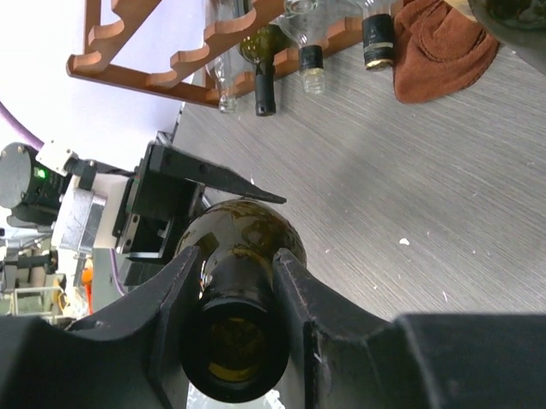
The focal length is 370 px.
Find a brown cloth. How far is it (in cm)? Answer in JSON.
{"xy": [445, 46], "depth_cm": 32.4}
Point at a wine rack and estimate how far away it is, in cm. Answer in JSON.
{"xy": [106, 38], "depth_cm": 43.9}
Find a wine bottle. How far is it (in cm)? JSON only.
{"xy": [269, 42], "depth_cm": 51.0}
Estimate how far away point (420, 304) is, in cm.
37.0
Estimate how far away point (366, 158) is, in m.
0.429
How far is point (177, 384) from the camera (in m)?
0.102
